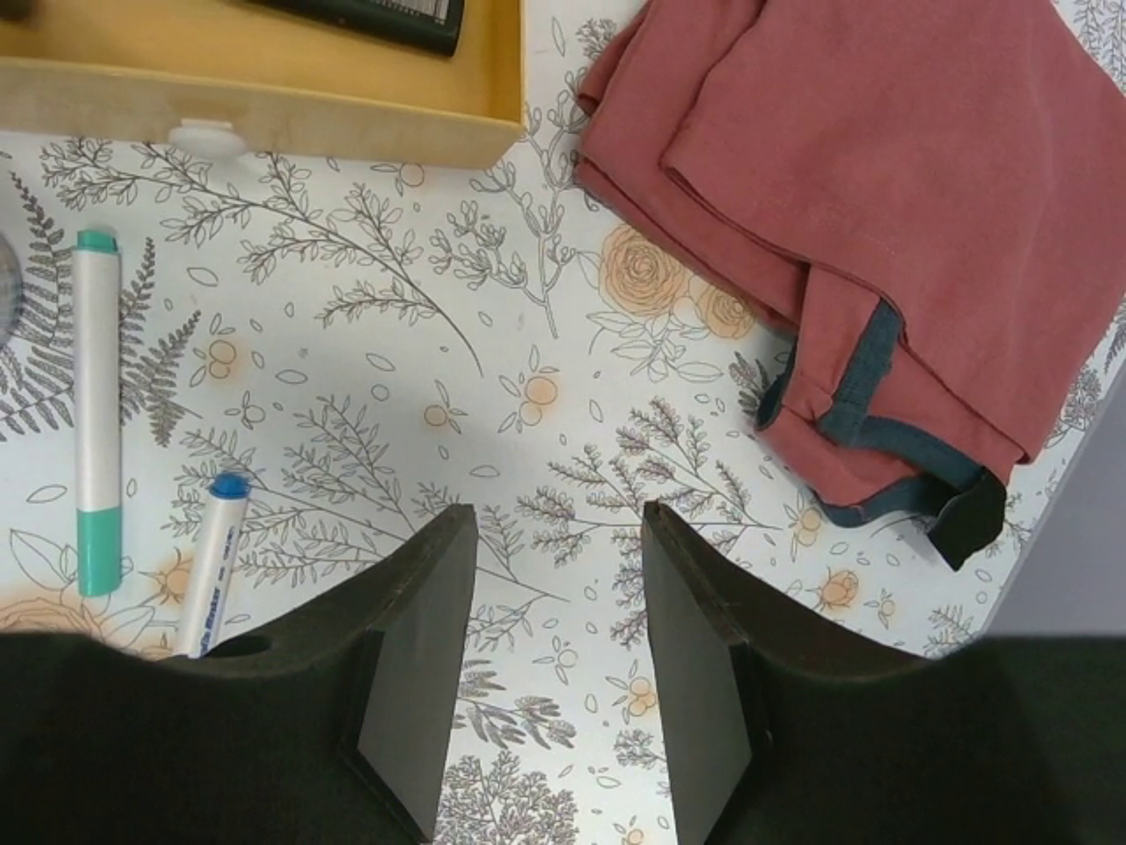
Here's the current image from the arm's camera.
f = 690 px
(1) Depth reading at the white marker at [95, 256]?
Solution: 223 millimetres
(2) How long does the white marker at [95, 256] measure from end to end?
Solution: 123 millimetres
